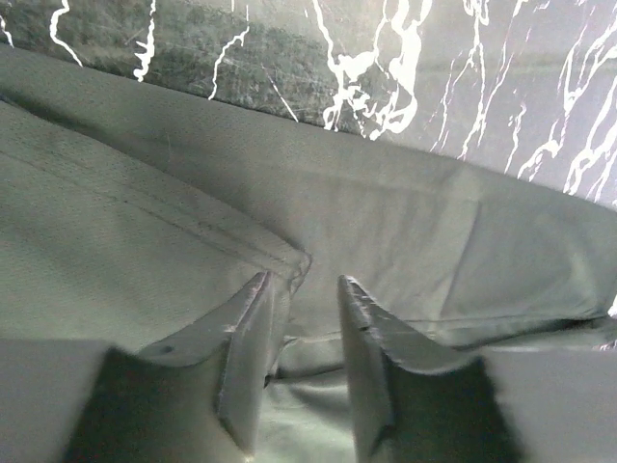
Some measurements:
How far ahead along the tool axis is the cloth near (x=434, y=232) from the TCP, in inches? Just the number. 2.8
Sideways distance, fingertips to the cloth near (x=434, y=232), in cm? right: 7.9
